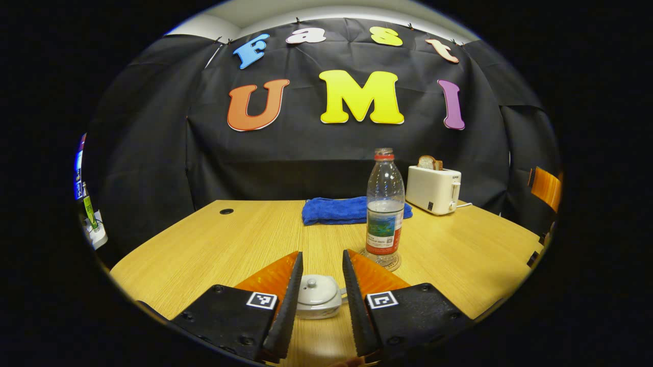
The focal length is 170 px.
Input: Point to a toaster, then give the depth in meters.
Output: (433, 189), 0.406 meters
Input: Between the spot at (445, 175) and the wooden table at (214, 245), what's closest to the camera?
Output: wooden table at (214, 245)
